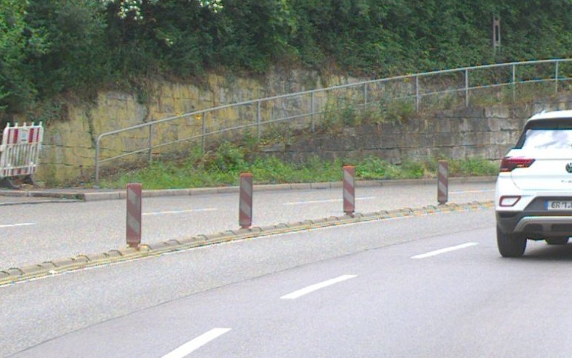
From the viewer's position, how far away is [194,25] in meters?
48.2

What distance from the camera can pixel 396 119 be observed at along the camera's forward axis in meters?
52.0

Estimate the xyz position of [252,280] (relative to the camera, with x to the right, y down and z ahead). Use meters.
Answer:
(-0.30, 0.91, 22.97)

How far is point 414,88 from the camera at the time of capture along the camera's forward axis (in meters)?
55.2

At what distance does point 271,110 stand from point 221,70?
1.71 meters

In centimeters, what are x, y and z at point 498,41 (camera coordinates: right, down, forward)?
(490, -315, 5842)

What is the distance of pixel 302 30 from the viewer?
168ft

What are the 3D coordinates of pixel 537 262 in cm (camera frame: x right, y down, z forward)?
(259, 85, 2602)

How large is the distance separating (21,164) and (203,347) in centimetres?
2823

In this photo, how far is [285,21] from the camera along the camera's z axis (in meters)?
50.7

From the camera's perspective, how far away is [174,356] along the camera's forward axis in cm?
1590

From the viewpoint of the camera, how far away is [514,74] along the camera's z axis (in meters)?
58.9

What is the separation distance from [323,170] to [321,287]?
2607cm

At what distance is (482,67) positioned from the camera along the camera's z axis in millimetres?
57513

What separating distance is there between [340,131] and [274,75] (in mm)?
1787

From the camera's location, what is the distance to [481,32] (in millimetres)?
57650

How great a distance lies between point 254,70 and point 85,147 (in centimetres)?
620
